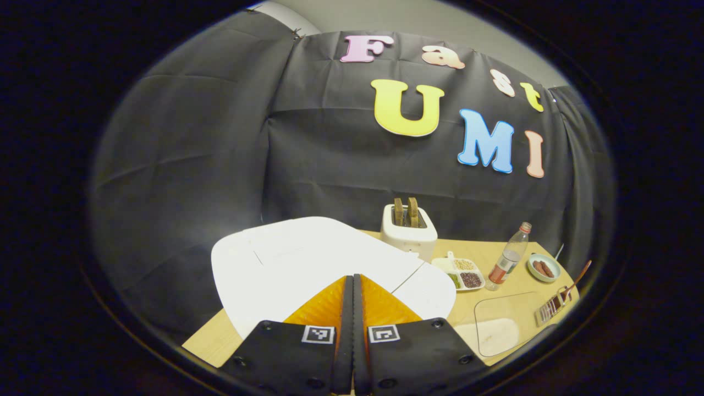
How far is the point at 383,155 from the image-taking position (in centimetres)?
72.0

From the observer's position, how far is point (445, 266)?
1.469 feet

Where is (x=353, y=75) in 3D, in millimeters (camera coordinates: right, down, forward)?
(-2, -697, 666)

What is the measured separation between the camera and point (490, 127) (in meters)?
0.599

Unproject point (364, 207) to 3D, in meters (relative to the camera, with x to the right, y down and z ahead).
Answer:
(0.045, 0.038, 0.778)

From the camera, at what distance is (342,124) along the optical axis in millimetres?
722

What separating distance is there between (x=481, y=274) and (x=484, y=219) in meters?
0.423

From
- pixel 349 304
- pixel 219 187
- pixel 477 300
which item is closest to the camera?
pixel 349 304

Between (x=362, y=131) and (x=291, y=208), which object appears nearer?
(x=362, y=131)

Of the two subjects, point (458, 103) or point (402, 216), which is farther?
point (458, 103)

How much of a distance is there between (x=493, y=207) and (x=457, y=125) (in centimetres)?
48.1

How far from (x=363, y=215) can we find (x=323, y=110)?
595 mm

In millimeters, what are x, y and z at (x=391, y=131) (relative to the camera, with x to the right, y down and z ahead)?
(160, -331, 685)

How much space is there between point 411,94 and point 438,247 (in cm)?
75.5

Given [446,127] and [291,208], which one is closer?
[446,127]

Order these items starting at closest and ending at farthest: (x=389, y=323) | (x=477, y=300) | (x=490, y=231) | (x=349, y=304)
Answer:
(x=389, y=323) → (x=349, y=304) → (x=477, y=300) → (x=490, y=231)

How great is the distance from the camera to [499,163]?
62.5cm

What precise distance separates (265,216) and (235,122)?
58.1cm

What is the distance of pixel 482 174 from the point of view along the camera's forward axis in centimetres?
65.6

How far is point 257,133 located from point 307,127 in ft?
0.866

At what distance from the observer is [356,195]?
2.536 ft

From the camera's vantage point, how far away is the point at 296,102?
29.01 inches

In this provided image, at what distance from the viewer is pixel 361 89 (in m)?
0.676
